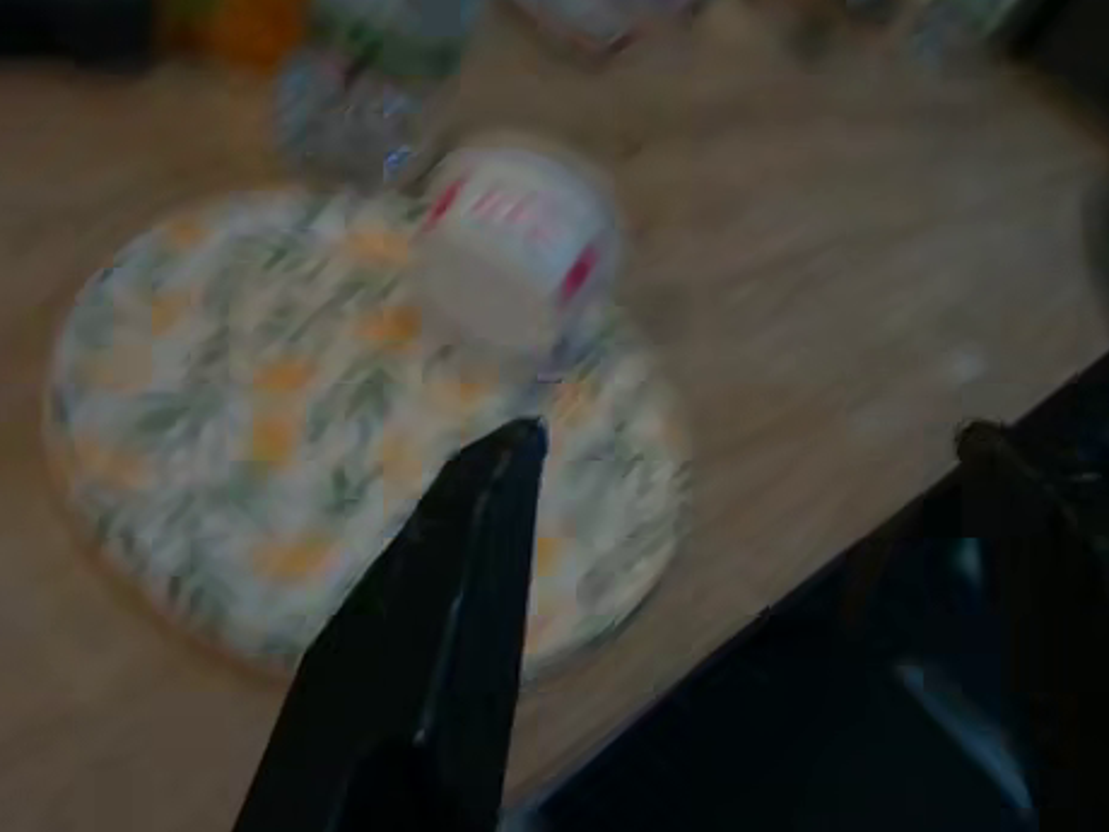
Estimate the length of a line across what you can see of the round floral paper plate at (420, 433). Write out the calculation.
Real size ≈ 17.5 cm
Edges: (48, 426), (685, 439)
Size in the image = sqrt((685 - 48)^2 + (439 - 426)^2) = 637 px
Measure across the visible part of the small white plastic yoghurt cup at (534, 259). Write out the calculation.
Real size ≈ 6.1 cm
Edges: (420, 221), (610, 285)
Size in the image = sqrt((610 - 420)^2 + (285 - 221)^2) = 200 px
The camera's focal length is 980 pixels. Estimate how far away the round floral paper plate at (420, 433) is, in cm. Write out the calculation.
Depth = focal length * real size / size in the image = 980 * 17.5 / 637 = 26.9 cm
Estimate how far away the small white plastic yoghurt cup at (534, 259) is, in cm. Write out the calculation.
Depth = focal length * real size / size in the image = 980 * 6.1 / 200 = 29.9 cm
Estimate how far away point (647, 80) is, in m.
0.508
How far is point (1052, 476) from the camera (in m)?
0.090
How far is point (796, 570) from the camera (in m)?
0.310
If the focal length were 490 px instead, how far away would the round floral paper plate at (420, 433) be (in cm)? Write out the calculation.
Depth = focal length * real size / size in the image = 490 * 17.5 / 637 = 13.5 cm
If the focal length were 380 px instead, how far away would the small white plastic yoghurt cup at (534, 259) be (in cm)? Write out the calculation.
Depth = focal length * real size / size in the image = 380 * 6.1 / 200 = 11.6 cm
